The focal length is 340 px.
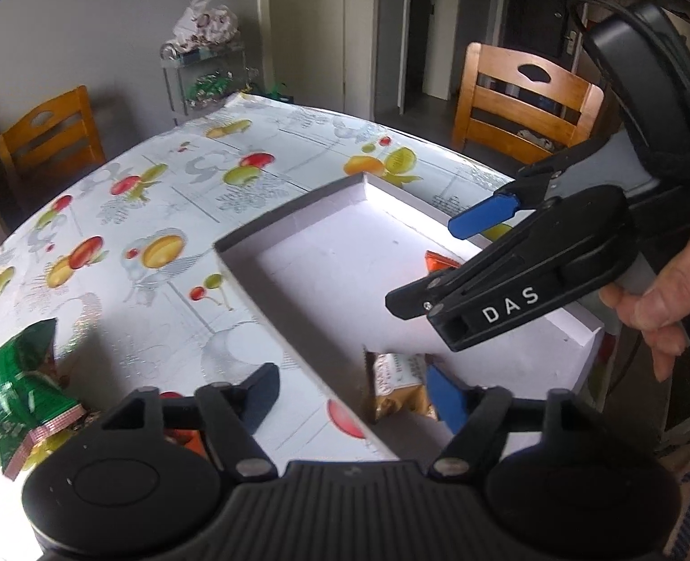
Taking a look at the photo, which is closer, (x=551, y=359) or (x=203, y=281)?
(x=551, y=359)

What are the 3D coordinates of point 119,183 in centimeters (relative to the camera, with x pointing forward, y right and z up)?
(45.9, -38.5, 16.8)

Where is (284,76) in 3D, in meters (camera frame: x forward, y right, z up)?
(1.907, -0.406, 1.362)

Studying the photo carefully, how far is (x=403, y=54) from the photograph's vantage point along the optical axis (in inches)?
87.80

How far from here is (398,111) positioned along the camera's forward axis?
263.1 centimetres

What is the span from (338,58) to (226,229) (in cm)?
239.4

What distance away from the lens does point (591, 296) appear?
0.935ft

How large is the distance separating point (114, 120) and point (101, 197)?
1.024 metres

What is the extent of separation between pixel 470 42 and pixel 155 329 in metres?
3.931

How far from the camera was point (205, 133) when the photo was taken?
560mm

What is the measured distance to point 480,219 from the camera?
8.21 inches

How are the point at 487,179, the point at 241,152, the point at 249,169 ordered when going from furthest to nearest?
the point at 241,152, the point at 249,169, the point at 487,179

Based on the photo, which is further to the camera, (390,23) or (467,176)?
(390,23)

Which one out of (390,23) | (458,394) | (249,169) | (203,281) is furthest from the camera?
(390,23)

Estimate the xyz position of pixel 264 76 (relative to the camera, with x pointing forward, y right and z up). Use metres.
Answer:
(1.535, -0.438, 1.108)

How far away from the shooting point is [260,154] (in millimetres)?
481

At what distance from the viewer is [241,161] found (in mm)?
471

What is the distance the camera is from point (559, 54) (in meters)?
2.581

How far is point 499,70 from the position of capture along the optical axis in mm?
773

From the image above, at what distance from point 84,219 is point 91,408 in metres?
0.333

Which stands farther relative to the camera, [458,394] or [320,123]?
[320,123]

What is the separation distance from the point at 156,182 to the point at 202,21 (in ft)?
3.329

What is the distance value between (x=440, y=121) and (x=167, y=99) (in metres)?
2.206
